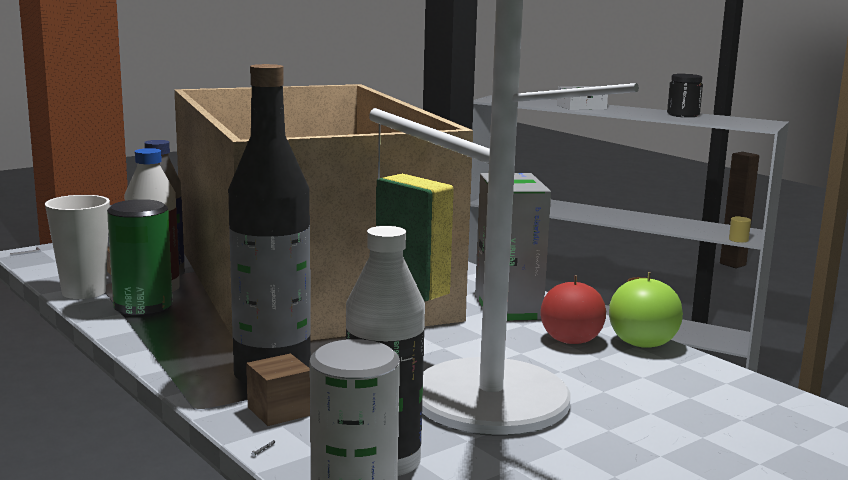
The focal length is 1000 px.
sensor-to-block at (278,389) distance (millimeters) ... 882
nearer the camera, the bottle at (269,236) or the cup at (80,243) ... bottle
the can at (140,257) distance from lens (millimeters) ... 1108
